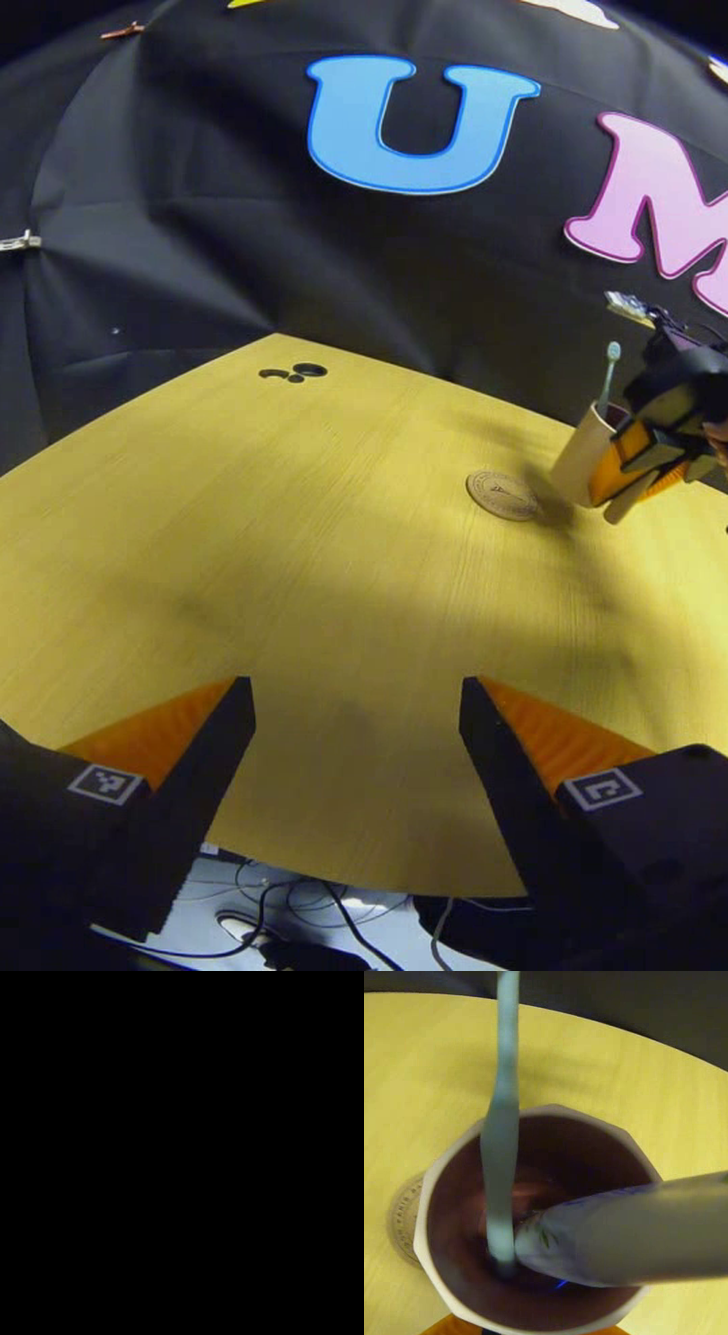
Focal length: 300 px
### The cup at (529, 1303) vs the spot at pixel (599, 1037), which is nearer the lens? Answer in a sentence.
Of the spot at pixel (599, 1037) and the cup at (529, 1303), the one nearer the lens is the cup at (529, 1303).

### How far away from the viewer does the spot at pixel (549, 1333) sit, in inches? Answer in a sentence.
Measured from the camera, the spot at pixel (549, 1333) is 2.7 inches away.

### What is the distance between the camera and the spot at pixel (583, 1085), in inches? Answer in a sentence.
The spot at pixel (583, 1085) has a depth from the camera of 11.3 inches.

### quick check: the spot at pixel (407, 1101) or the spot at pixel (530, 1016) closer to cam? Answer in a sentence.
In this photo, of the spot at pixel (407, 1101) and the spot at pixel (530, 1016), the one closer to the camera is the spot at pixel (407, 1101).

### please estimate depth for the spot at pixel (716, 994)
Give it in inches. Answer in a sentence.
In this image, the depth of the spot at pixel (716, 994) is roughly 8.3 inches.

